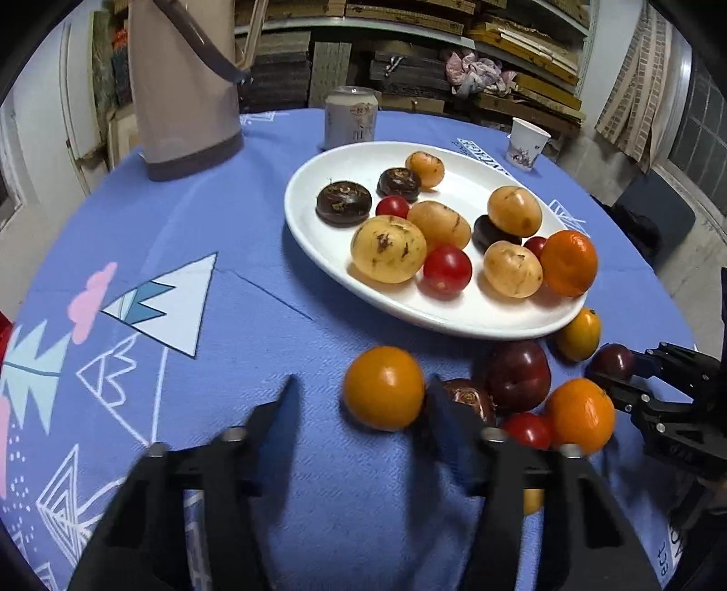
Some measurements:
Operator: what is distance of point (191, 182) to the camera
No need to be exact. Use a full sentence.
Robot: Point (191, 182) has a depth from the camera of 11 in.
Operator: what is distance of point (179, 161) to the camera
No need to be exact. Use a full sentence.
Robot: Point (179, 161) has a depth from the camera of 10 in.
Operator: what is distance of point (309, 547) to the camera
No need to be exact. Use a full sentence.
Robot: Point (309, 547) has a depth from the camera of 4 in.
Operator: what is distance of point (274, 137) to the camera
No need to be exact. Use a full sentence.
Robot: Point (274, 137) has a depth from the camera of 14 in.
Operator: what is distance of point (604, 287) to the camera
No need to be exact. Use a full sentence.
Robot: Point (604, 287) has a depth from the camera of 9 in.
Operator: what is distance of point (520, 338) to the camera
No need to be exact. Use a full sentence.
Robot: Point (520, 338) has a depth from the camera of 5 in.
